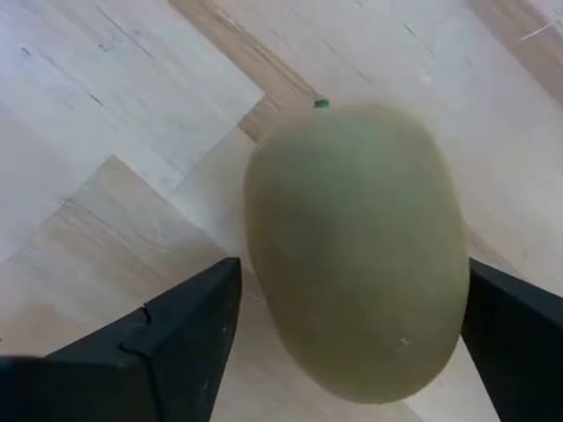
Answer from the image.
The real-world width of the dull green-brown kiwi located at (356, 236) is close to 4.9 centimetres.
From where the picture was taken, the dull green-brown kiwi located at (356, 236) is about 7.9 centimetres away.
